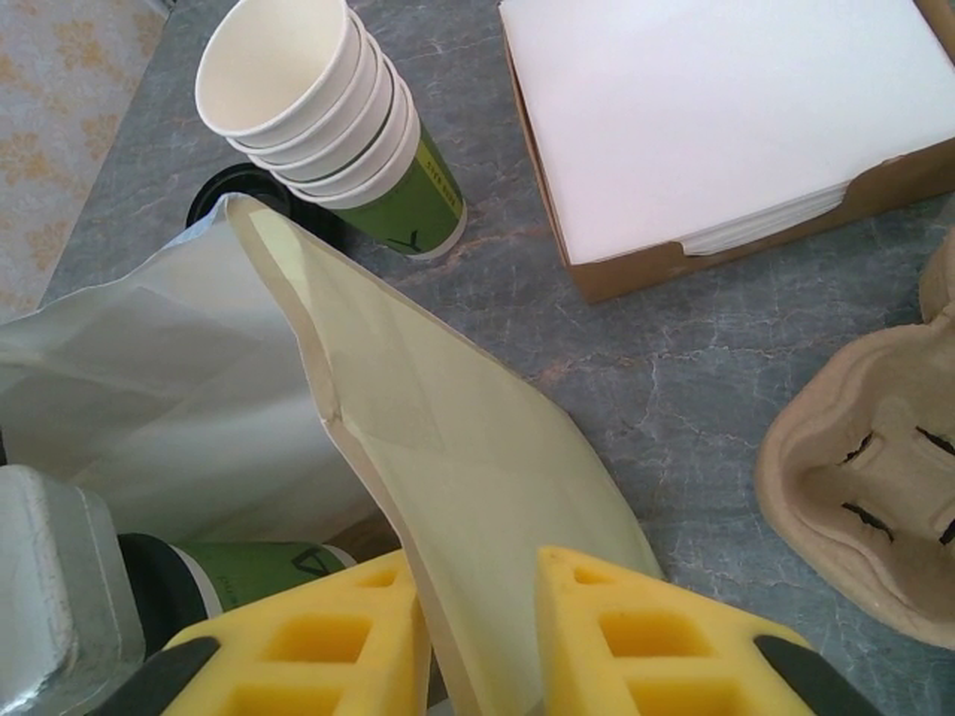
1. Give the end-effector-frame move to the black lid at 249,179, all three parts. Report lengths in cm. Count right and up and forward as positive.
-16.9, +0.2, +36.2
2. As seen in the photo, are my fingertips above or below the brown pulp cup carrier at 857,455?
below
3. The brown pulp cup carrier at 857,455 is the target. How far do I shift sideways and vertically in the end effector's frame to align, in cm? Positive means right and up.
+16.6, -8.1
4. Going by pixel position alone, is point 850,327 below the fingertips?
no
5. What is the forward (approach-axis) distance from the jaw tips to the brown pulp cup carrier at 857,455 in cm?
14.3
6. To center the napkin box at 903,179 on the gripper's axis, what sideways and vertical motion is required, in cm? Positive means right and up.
+20.7, +2.5
